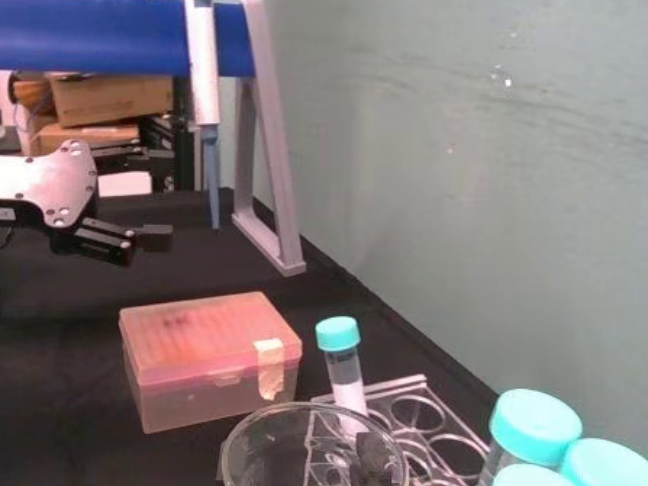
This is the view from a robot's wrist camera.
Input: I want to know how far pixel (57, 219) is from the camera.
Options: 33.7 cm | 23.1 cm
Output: 33.7 cm
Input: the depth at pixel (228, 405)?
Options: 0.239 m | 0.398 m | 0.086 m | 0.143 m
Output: 0.398 m
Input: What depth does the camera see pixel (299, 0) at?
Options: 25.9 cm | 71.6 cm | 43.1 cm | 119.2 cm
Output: 119.2 cm
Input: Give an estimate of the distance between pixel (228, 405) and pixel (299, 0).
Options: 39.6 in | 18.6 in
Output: 39.6 in
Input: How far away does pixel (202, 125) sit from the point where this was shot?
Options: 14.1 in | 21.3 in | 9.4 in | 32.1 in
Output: 21.3 in
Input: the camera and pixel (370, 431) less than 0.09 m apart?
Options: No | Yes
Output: No
